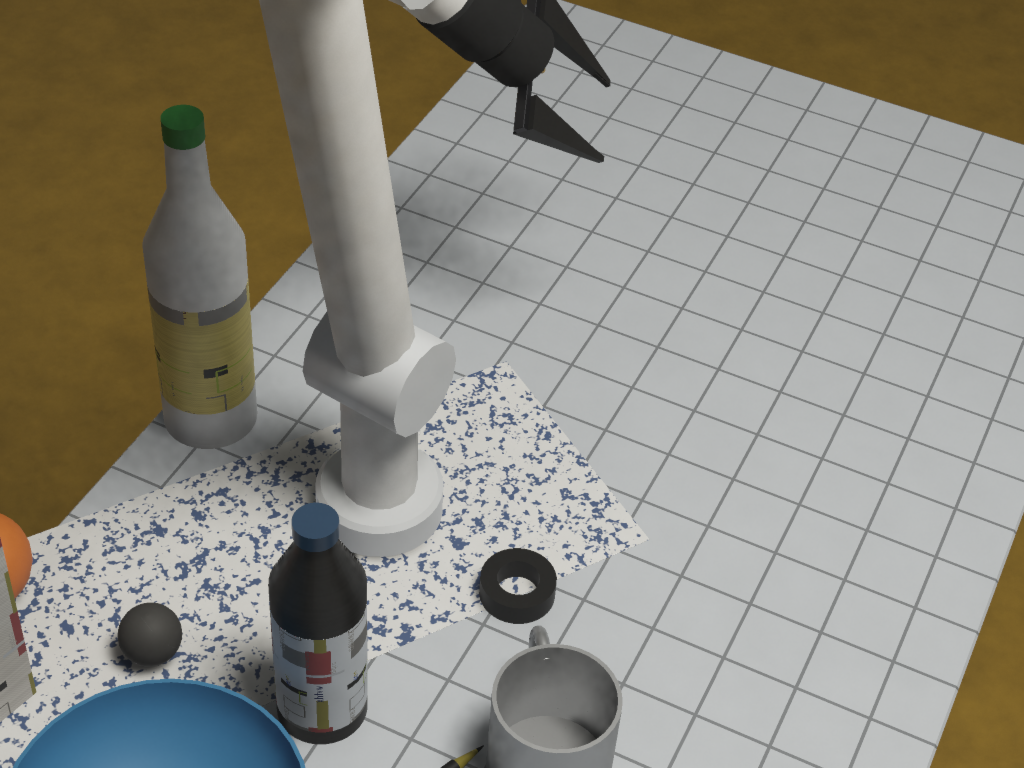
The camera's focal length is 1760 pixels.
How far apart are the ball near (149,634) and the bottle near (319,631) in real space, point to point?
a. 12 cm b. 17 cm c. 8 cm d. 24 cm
b

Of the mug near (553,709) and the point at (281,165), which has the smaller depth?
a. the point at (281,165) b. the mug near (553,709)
b

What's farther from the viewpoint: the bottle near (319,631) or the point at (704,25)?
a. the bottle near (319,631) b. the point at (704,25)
b

